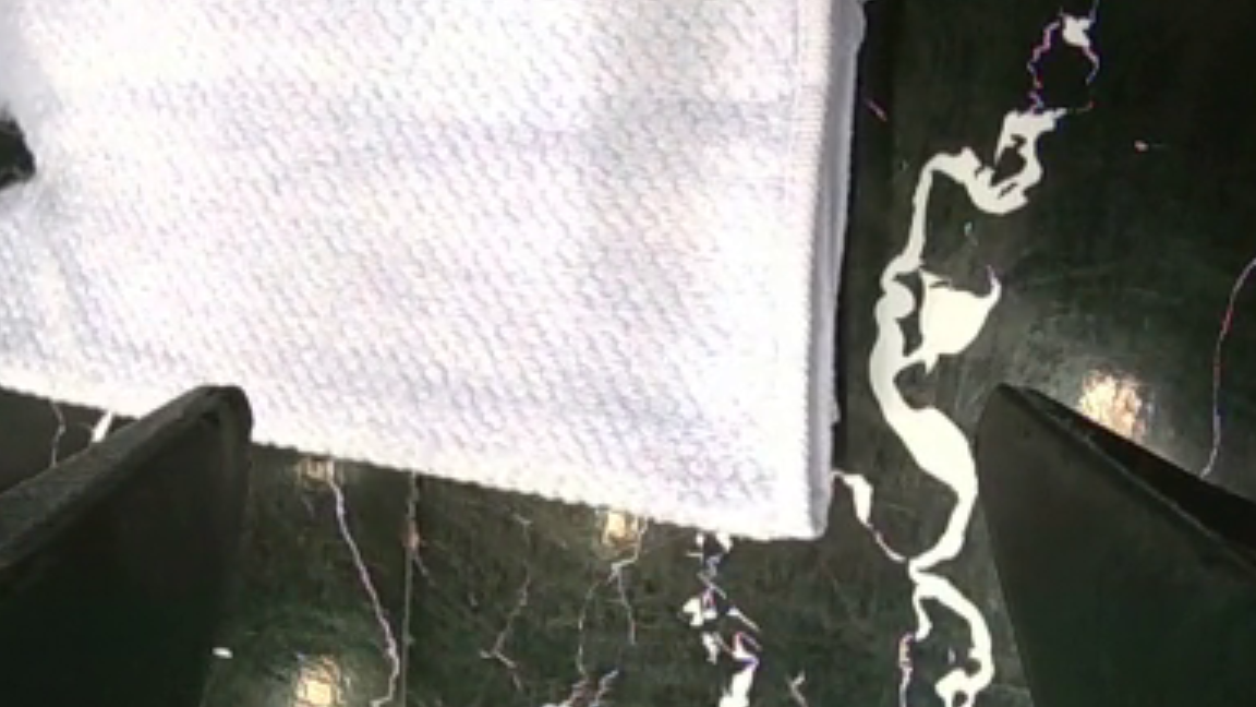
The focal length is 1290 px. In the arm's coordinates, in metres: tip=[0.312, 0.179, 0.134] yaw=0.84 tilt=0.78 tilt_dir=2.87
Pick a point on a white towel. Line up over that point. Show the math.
White towel: at (462, 171)
Where the gripper would land: (841, 254)
Gap right in the image ≈ -0.081 m
Gap up in the image ≈ 0.014 m
Image right, in the arm's axes = (cos(yaw), sin(yaw)) = (cos(0.84), sin(0.84)) = (0.667, 0.745)
Image up, in the arm's axes = (-sin(yaw), cos(yaw)) = (-0.745, 0.667)
Move = gap right × image right + gap up × image up = -0.081 × (0.667, 0.745) + 0.014 × (-0.745, 0.667) = (-0.064, -0.051) m
New position = tip + move = (0.312, 0.179) + (-0.064, -0.051) = (0.248, 0.128) m
Length of the move = √((-0.064)² + (-0.051)²) = 0.082 m
Lined up before the move (within 0.02 m)? 0.082 ≥ 0.02, so no
